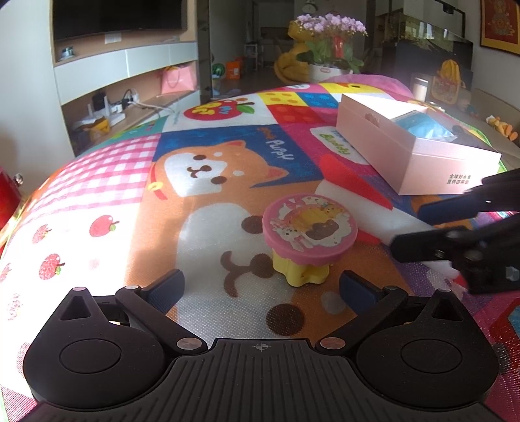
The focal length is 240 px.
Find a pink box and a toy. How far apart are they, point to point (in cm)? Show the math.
Pink box: at (416, 166), depth: about 20.9 cm
Toy: at (307, 230), depth: about 13.2 cm
Gap across the image: about 14.5 cm
Depth gap = 20.9 - 13.2 = 7.7 cm
Straight-line distance = sqrt(gap across the image^2 + depth gap^2) = sqrt(14.5^2 + 7.7^2) = 16.4 cm
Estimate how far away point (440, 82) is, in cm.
141.1
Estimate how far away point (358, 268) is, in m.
0.163
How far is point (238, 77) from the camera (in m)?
3.840
